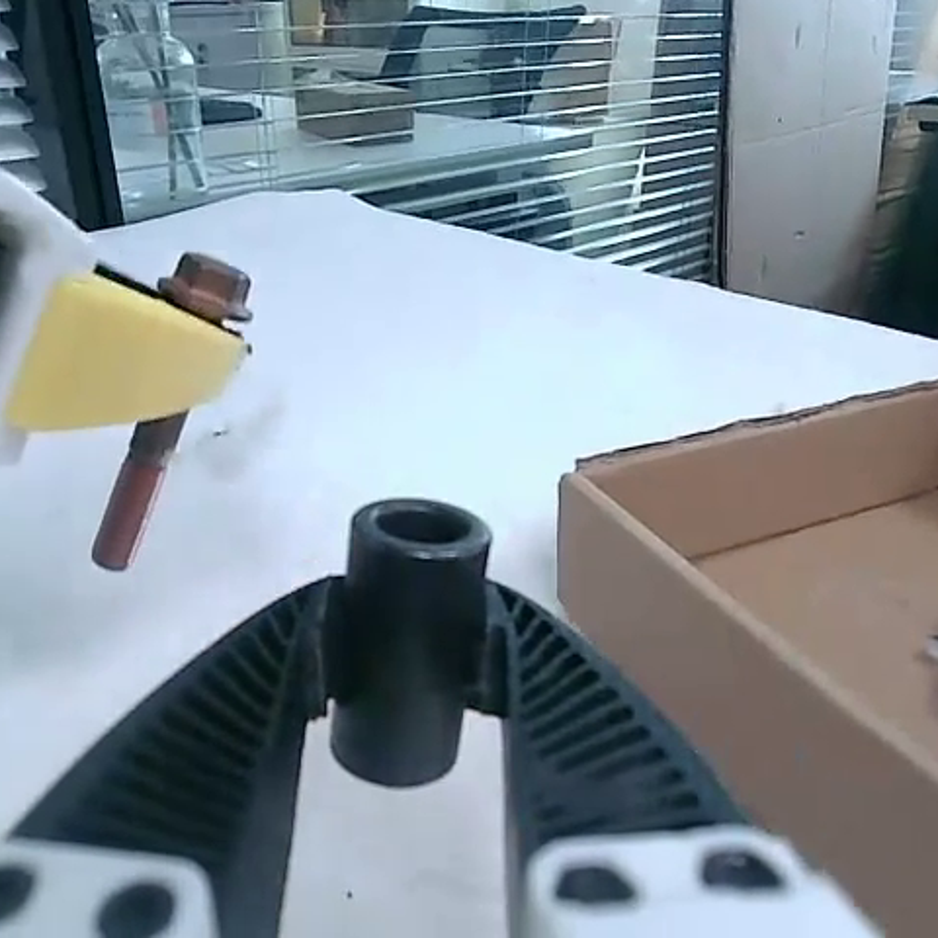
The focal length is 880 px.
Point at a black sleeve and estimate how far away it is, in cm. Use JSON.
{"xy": [413, 634], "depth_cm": 11.4}
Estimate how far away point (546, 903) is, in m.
0.07
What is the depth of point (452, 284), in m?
0.49
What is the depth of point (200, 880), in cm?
7.5
